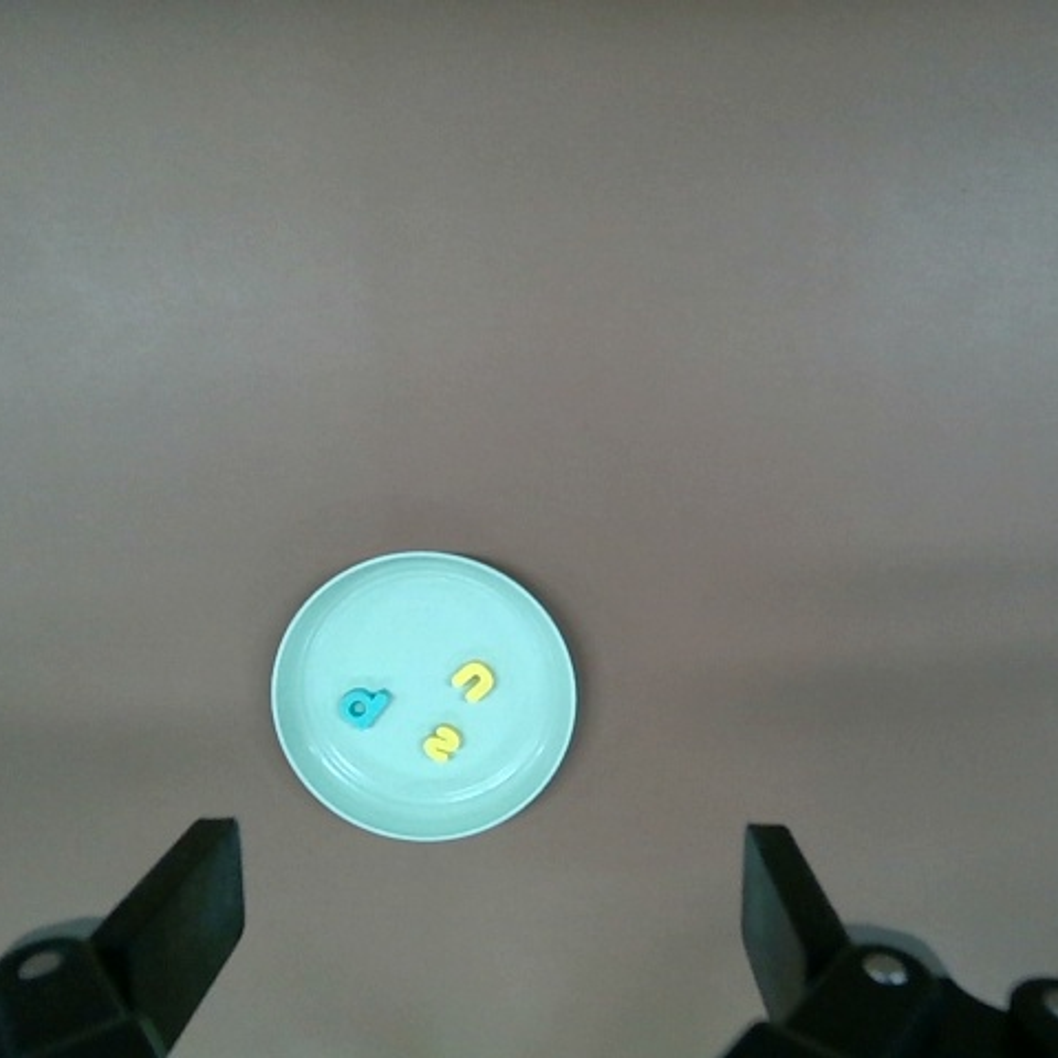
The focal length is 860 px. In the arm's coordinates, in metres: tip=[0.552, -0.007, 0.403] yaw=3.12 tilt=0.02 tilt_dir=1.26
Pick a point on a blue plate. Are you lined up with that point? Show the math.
Blue plate: pixel (415, 754)
Spot straight below the gripper: (537, 542)
Error right in the image: about -0.085 m
Error up in the image: about -0.145 m
Image right, in the arm's axes = (cos(yaw), sin(yaw)) = (cos(3.12), sin(3.12)) = (-1.000, 0.022)
Image up, in the arm's axes = (-sin(yaw), cos(yaw)) = (-0.022, -1.000)
Move = error right * image right + error up * image up = -0.085 * (-1.000, 0.022) + (-0.145) * (-0.022, -1.000) = (0.088, 0.143) m
New position = tip + move = (0.552, -0.007) + (0.088, 0.143) = (0.640, 0.136) m
Length of the move = sqrt(0.088^2 + 0.143^2) = 0.168 m
Lined up (within 0.02 m)? 0.168 >= 0.02, so no
